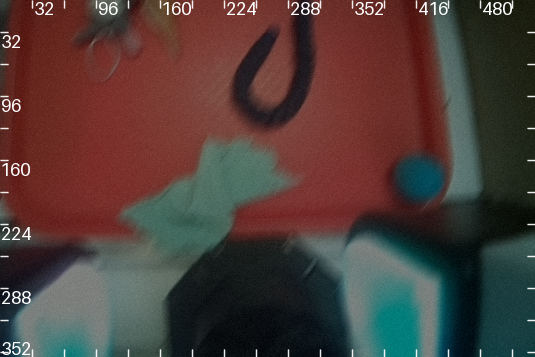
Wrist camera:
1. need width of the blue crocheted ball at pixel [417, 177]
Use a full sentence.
Edge to edge, the blue crocheted ball at pixel [417, 177] spans 4.3 centimeters.
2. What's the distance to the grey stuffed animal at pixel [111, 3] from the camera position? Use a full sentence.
Along the camera's viewing axis, the grey stuffed animal at pixel [111, 3] is 27.3 centimeters out.
